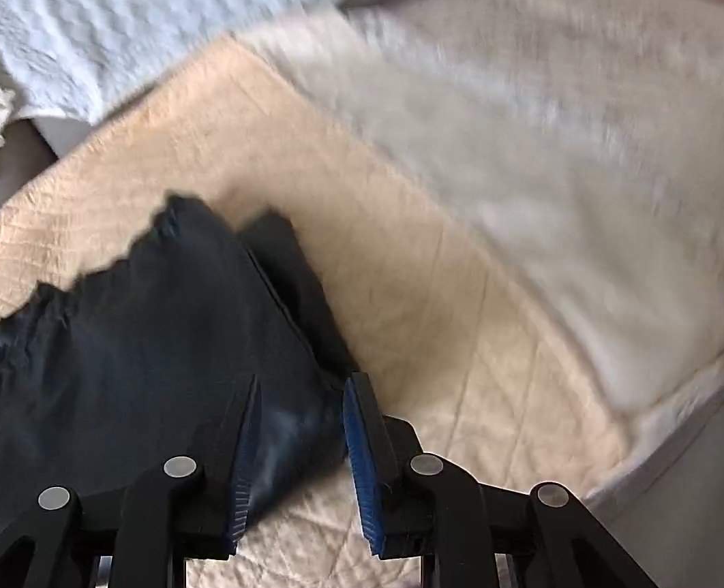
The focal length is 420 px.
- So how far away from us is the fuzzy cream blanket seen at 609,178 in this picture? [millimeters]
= 235
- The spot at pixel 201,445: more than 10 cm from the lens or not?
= no
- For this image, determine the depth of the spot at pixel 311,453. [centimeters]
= 17.1
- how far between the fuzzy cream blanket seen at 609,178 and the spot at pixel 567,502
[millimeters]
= 237
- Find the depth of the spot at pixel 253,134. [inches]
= 14.9
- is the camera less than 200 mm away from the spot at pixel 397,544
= yes
